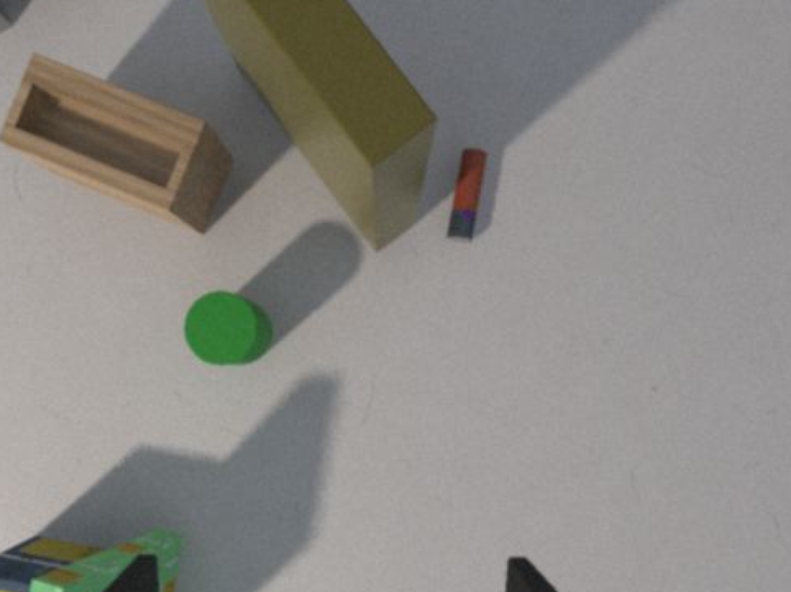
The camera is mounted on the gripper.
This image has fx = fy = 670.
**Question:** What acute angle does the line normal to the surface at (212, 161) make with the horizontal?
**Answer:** 0°.

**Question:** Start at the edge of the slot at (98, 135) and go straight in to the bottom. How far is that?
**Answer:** 0.6 in.

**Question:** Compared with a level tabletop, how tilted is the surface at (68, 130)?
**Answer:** 0°.

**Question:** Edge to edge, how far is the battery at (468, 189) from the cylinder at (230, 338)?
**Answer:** 4.4 in.

